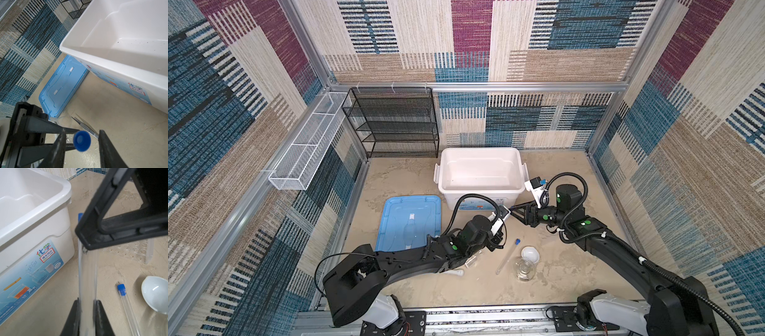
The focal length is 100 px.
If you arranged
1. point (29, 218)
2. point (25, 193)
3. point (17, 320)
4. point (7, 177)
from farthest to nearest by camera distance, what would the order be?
point (25, 193) > point (7, 177) > point (17, 320) > point (29, 218)

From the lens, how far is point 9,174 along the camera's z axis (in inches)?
10.10

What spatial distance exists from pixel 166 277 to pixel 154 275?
0.026 meters

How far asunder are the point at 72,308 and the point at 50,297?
0.639ft

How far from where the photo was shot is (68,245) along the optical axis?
24.1cm

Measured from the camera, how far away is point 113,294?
0.230 m

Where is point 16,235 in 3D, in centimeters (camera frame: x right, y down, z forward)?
(-8.4, -2.0, 13.4)

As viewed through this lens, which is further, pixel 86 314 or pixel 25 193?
pixel 25 193

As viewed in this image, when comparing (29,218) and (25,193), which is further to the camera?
(25,193)

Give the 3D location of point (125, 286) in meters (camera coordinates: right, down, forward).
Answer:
(0.093, 0.072, 0.235)

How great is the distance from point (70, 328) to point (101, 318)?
0.025 m

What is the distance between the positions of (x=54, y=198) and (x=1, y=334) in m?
0.268

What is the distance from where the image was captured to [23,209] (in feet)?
1.025

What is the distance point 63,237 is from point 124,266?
0.164 metres

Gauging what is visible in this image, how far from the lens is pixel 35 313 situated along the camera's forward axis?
23.4 cm

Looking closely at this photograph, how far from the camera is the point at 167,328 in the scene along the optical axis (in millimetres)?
185

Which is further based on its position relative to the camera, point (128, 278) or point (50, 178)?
point (128, 278)

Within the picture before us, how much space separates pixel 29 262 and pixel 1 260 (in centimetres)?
4.5

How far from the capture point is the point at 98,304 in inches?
3.41

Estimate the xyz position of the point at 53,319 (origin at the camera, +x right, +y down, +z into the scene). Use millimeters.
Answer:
(-62, 129, 224)

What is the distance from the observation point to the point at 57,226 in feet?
0.587

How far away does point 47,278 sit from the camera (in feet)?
0.824

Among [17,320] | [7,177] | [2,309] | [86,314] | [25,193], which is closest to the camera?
[86,314]
